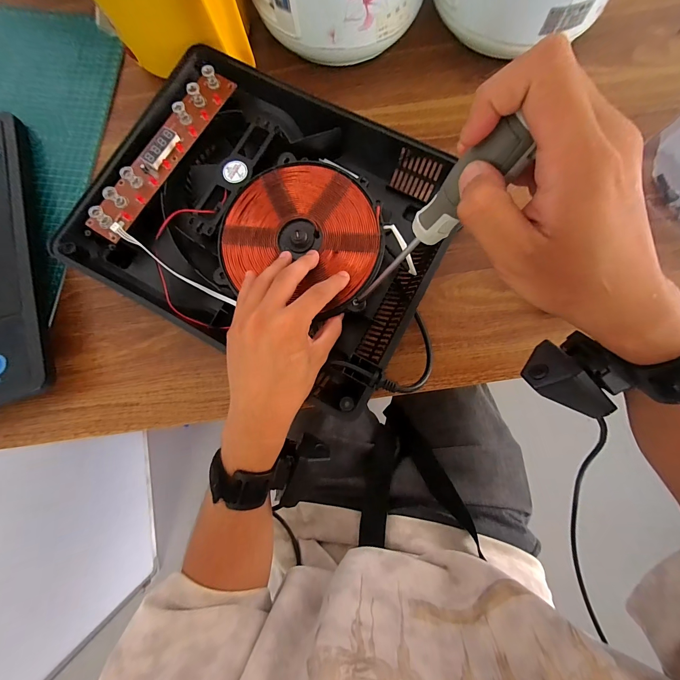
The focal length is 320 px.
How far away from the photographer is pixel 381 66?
39.7cm

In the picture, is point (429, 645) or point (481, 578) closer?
point (429, 645)

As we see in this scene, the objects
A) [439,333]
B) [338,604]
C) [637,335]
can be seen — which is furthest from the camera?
[439,333]

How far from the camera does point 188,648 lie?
9.71 inches

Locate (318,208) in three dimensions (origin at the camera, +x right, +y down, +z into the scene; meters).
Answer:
(-0.021, -0.128, 0.311)

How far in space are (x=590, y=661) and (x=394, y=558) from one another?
6.53 inches

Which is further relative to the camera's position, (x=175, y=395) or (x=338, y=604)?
(x=175, y=395)

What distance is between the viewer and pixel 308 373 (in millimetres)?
259

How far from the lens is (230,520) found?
0.864ft

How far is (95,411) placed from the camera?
1.099 feet

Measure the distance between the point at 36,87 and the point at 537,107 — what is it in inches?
23.40

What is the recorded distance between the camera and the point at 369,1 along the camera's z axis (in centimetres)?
32.3

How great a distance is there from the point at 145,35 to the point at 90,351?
0.351m

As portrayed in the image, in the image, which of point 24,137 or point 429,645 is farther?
point 24,137

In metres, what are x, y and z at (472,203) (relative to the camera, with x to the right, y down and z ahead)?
(0.059, -0.060, 0.141)

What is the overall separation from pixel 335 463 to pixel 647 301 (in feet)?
1.331

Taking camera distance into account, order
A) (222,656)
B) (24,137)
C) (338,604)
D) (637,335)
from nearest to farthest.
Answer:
1. (637,335)
2. (222,656)
3. (338,604)
4. (24,137)

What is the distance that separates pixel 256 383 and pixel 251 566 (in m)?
0.170

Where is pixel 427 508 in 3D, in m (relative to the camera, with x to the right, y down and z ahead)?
(0.118, 0.227, 0.420)

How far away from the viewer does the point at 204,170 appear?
0.342m

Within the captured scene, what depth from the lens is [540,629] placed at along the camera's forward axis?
0.758 feet

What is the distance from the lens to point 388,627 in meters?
0.257

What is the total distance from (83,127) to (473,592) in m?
0.673
